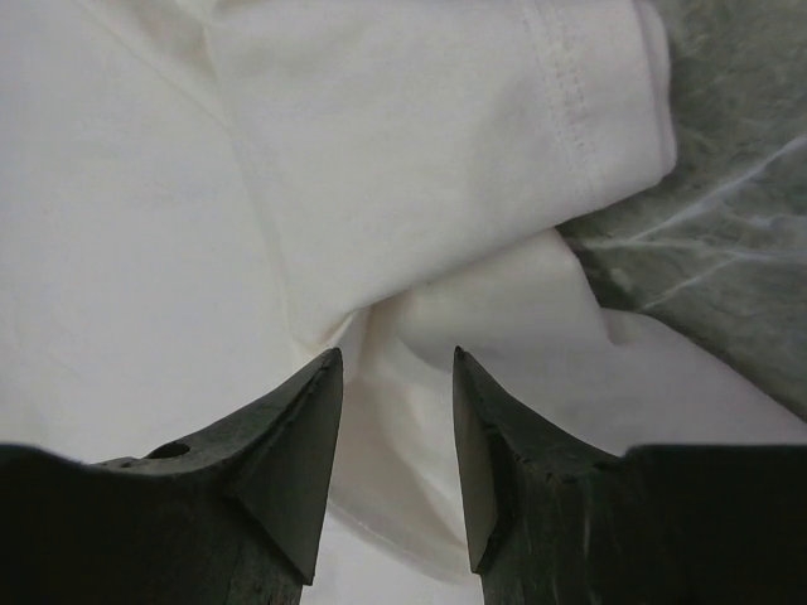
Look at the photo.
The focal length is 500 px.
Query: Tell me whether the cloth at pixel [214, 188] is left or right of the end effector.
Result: left
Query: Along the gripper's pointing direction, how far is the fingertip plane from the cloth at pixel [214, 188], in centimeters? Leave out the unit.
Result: 8.5
